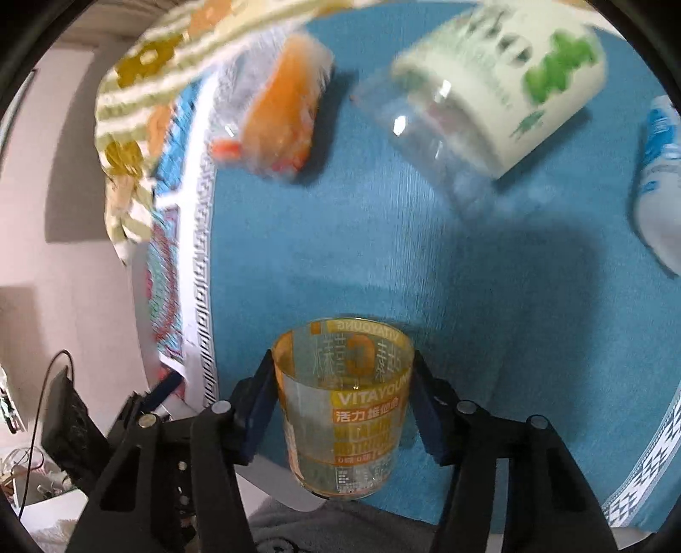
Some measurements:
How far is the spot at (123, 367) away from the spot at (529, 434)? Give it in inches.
54.9 inches
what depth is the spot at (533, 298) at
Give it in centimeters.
10.2 centimeters
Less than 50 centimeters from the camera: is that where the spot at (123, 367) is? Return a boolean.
false
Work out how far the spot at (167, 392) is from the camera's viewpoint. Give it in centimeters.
21.0 centimeters
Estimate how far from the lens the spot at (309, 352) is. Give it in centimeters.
11.4 centimeters
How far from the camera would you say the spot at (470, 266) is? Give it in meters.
0.116 meters
